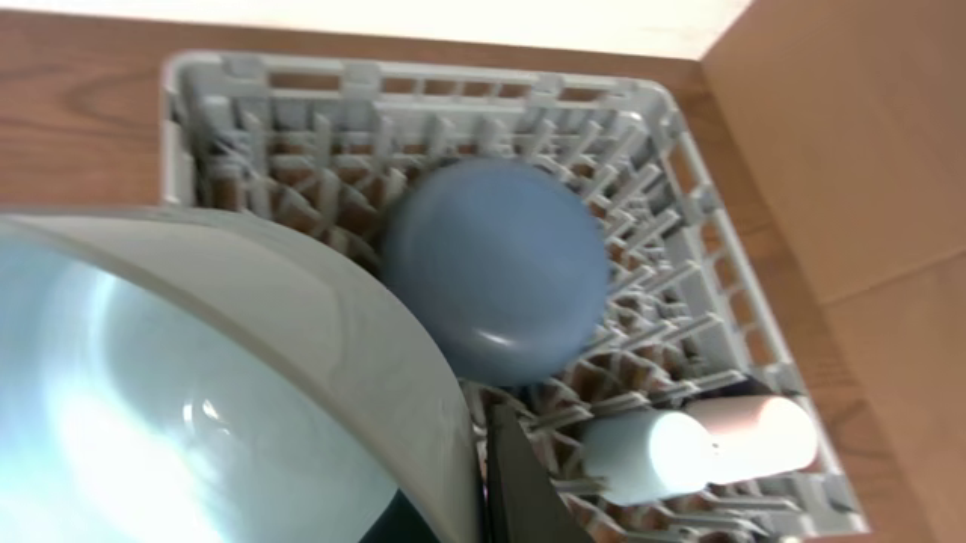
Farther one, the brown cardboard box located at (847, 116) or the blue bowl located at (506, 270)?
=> brown cardboard box
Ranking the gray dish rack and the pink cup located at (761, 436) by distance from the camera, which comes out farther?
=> gray dish rack
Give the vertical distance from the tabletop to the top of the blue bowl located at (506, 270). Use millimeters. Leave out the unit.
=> 118
